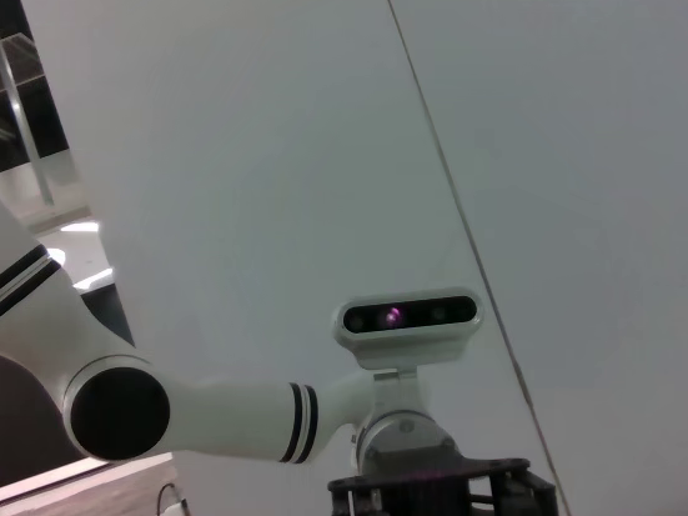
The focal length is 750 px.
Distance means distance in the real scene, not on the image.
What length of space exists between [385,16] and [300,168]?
0.685 feet

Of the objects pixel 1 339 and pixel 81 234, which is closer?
pixel 1 339

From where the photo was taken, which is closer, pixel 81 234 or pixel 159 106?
pixel 159 106

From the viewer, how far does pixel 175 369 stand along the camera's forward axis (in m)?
0.907

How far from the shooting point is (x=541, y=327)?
2.913 ft

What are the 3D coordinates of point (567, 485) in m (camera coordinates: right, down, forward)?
(0.259, 0.263, 0.877)

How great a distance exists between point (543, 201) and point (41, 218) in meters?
4.500

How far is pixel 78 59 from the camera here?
0.932m

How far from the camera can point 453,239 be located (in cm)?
89.7

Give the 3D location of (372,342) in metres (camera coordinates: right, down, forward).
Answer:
(0.020, 0.059, 0.525)

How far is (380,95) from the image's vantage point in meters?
0.910

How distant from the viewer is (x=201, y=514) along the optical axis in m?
0.888

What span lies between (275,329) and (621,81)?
50.0 centimetres

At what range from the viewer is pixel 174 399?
1.634ft

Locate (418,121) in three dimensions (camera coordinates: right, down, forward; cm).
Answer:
(9.0, -16.4, 90.6)

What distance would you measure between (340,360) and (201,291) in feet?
0.607

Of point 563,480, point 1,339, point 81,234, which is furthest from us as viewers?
point 81,234

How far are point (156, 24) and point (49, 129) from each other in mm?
4925

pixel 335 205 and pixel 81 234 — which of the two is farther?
pixel 81 234

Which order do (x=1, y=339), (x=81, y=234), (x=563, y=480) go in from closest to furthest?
(x=1, y=339) < (x=563, y=480) < (x=81, y=234)

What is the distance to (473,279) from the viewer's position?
89.4 cm

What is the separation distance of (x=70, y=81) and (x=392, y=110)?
1.285ft

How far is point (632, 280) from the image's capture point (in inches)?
34.56
